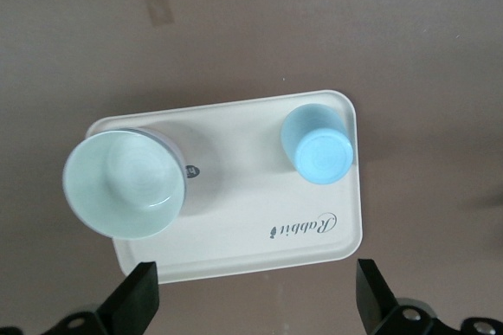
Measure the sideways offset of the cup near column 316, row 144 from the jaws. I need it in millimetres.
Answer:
Should be 44mm to the right.
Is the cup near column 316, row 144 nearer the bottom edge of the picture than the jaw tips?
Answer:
No.
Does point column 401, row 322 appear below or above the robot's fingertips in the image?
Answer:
In the image, point column 401, row 322 is below the robot's fingertips.
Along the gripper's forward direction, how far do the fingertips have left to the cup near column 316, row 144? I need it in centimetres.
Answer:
It's 15.0cm.
